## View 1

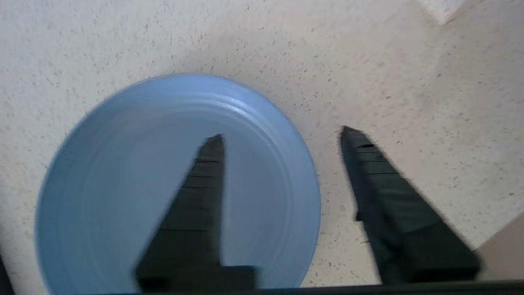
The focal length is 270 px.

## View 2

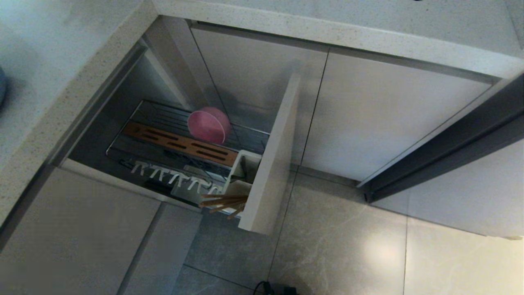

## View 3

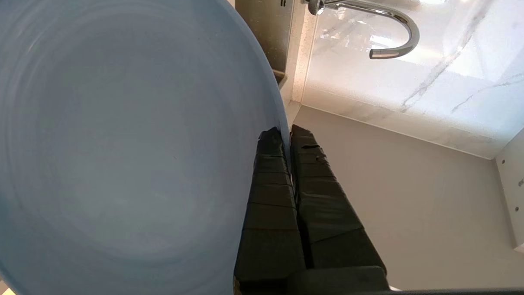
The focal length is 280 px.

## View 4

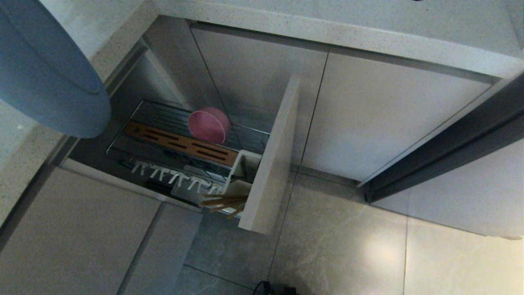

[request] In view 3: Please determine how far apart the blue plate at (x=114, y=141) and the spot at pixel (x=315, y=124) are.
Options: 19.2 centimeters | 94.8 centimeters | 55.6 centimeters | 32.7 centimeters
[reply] 55.6 centimeters
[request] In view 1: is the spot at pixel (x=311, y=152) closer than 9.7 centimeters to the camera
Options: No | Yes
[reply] No
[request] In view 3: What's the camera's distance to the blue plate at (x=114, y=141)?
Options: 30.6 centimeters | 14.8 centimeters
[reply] 14.8 centimeters
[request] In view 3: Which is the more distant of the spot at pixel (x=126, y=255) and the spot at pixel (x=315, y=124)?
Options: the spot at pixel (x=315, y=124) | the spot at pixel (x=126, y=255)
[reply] the spot at pixel (x=315, y=124)
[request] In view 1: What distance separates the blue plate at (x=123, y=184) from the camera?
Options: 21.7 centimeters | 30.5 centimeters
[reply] 21.7 centimeters
